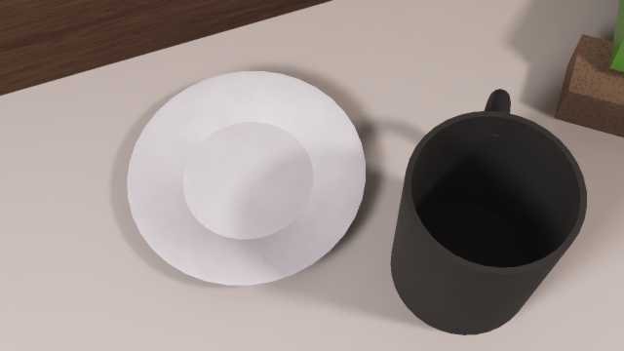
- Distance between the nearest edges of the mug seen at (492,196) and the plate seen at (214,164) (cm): 2.6 cm
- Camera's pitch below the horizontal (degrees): 64°
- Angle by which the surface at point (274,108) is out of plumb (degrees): 64°
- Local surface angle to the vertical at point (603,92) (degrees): 90°
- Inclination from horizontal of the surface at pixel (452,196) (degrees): 90°
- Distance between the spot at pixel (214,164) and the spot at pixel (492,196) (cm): 17.2 cm
